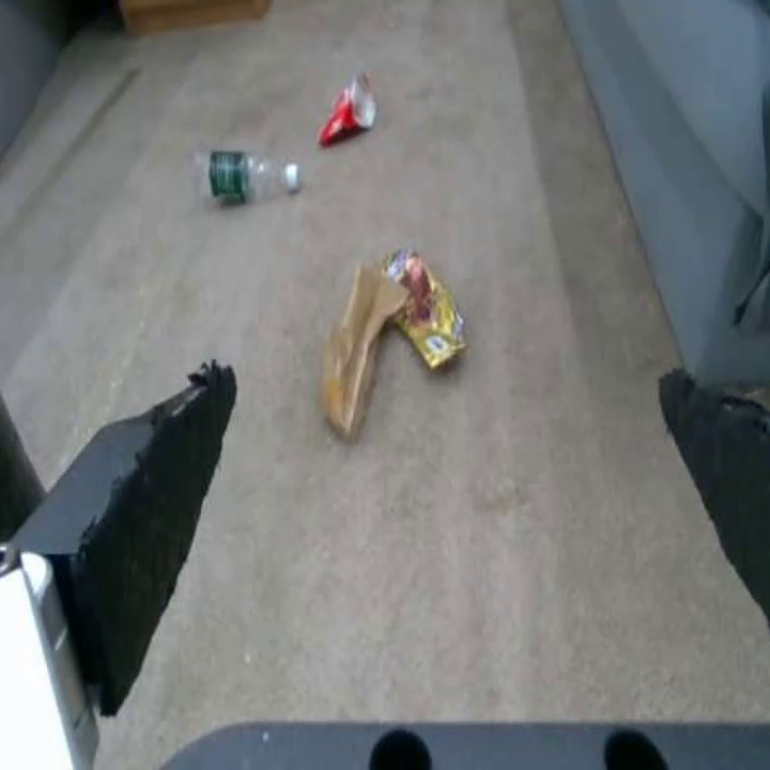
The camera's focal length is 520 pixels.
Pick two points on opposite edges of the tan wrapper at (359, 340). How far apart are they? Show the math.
Physical size ≈ 17.4 cm
Edge pixels: (330, 420), (383, 274)
Size in pixels = √((383 - 330)² + (420 - 274)²) = 155 px
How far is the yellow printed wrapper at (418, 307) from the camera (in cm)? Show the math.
Physical size ≈ 7.9 cm
Edge pixels: (396, 325), (445, 287)
Size in pixels = √((445 - 396)² + (325 - 287)²) = 62 px
Distance = focal length × physical size / size in pixels = 520 × 7.9 / 62 = 66.3 cm
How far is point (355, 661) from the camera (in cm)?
45.2
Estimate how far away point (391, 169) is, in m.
0.911
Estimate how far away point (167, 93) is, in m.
1.231
